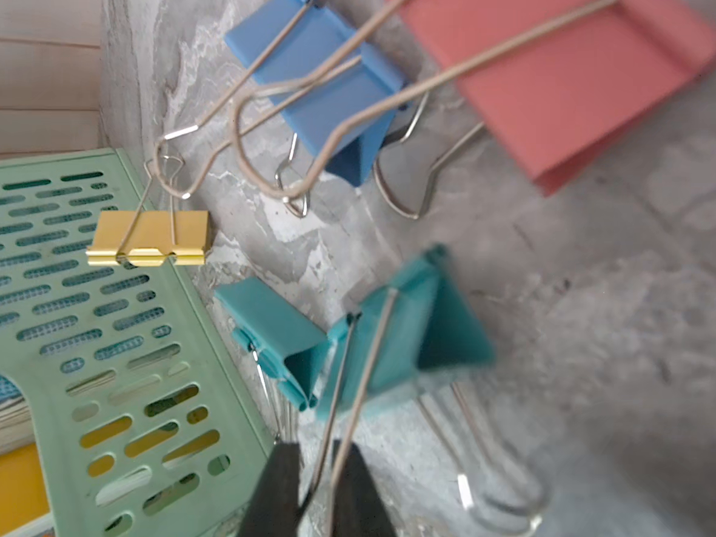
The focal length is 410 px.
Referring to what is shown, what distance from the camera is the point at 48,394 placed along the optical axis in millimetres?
177

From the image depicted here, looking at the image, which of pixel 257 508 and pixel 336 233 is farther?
pixel 336 233

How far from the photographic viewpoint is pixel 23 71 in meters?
0.31

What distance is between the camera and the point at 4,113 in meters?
0.33

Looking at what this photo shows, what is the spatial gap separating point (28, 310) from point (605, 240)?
24.5cm

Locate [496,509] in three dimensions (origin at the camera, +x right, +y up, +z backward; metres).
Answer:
(0.032, -0.053, -0.106)

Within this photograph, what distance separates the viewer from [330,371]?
135mm

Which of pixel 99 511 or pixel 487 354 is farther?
pixel 99 511

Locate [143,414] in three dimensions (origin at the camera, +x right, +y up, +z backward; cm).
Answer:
(-10.1, -6.3, -18.8)

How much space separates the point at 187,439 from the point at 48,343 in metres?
0.08

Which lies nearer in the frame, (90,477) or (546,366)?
(546,366)

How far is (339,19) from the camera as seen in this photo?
3.52 inches

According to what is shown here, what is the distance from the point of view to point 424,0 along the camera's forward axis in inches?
2.49

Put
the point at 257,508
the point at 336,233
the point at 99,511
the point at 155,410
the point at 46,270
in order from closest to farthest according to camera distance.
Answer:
the point at 257,508
the point at 336,233
the point at 99,511
the point at 155,410
the point at 46,270

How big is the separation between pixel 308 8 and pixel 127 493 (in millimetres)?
183

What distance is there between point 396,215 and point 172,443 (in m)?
0.15

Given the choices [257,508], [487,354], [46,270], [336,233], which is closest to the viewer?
[257,508]

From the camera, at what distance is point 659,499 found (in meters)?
0.08

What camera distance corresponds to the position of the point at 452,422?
0.356ft

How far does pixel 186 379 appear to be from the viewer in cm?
20.4

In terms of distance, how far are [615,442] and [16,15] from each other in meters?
0.41

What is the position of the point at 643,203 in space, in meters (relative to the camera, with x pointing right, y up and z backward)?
(0.043, 0.010, -0.066)

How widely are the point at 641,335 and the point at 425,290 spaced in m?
0.04
